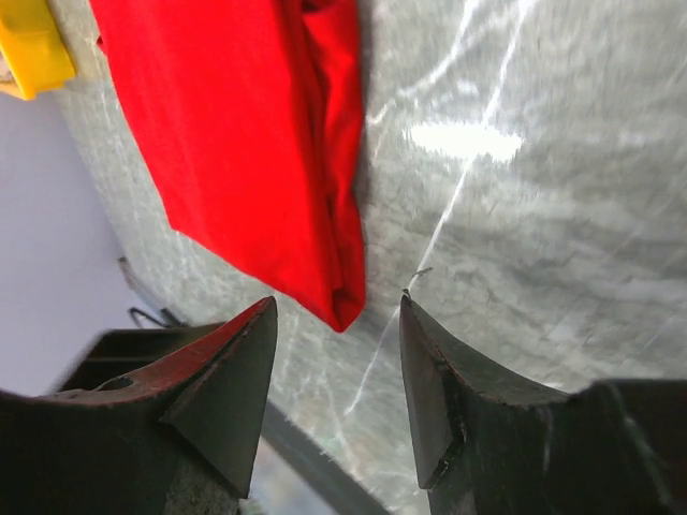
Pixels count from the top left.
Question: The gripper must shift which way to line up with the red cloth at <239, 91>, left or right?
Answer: left

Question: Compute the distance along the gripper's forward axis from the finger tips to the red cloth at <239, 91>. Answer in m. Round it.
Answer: 0.12

